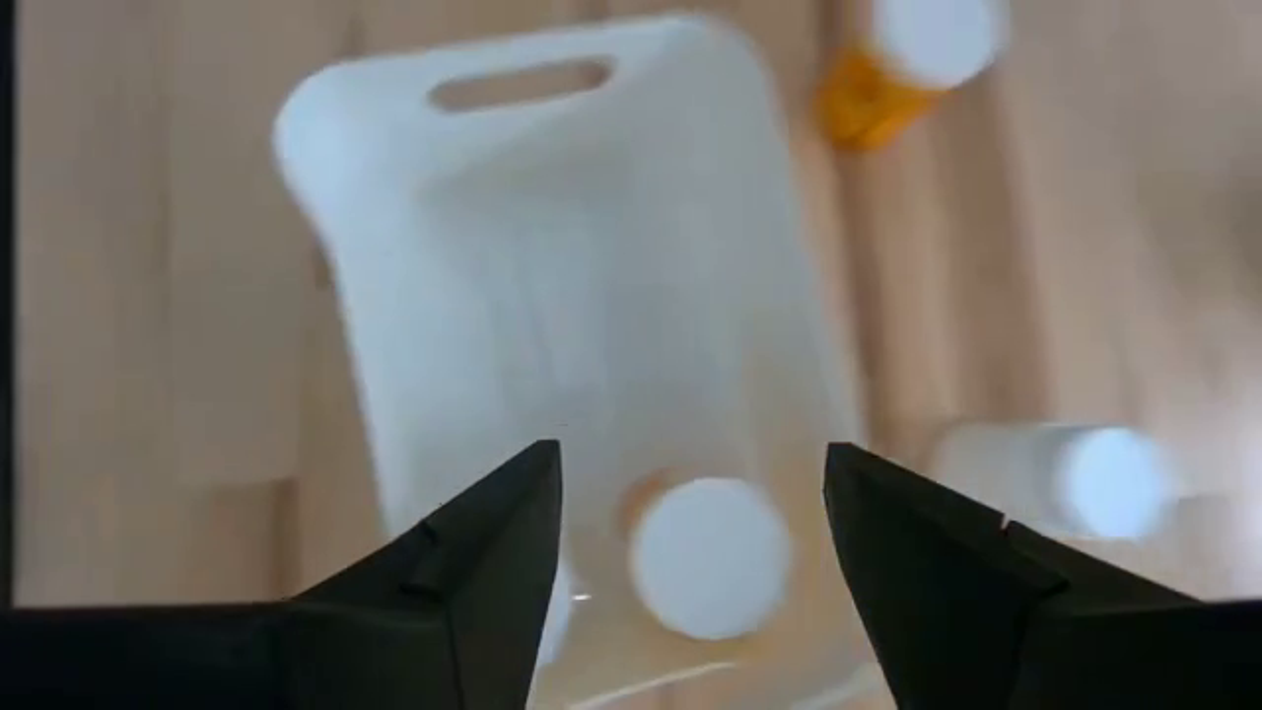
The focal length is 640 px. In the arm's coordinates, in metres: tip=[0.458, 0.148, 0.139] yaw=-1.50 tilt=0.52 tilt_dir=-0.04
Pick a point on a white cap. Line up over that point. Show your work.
White cap: at (712, 551)
Going straight down, the gripper lands at: (645, 460)
Offset right in the image ≈ 0.013 m
Offset up in the image ≈ -0.024 m
Image right, in the arm's axes = (cos(yaw), sin(yaw)) = (cos(-1.50), sin(-1.50)) = (0.071, -0.997)
Image up, in the arm's axes = (-sin(yaw), cos(yaw)) = (0.997, 0.071)
Move = offset right × image right + offset up × image up = 0.013 × (0.071, -0.997) + (-0.024) × (0.997, 0.071) = (-0.023, -0.015) m
New position = tip + move = (0.458, 0.148) + (-0.023, -0.015) = (0.435, 0.133) m
Length of the move = √((-0.023)² + (-0.015)²) = 0.027 m
Lined up before the move (within 0.02 m)? 0.027 ≥ 0.02, so no
